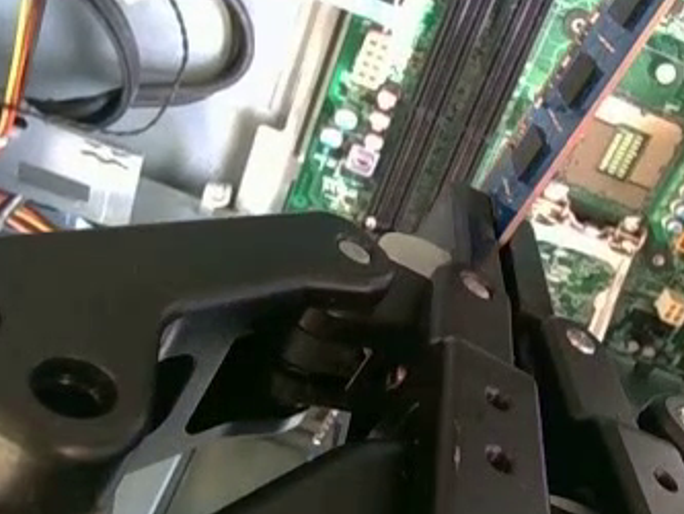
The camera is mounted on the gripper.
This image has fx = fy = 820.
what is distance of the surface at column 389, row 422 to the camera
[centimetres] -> ~10.3 centimetres
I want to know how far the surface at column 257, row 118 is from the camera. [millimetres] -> ~346 millimetres
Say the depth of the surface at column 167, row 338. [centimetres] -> ~8.6 centimetres
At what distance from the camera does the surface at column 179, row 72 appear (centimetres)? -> ~33.7 centimetres
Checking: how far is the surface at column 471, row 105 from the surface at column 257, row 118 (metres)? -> ~0.092 metres
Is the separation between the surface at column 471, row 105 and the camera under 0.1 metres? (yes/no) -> No
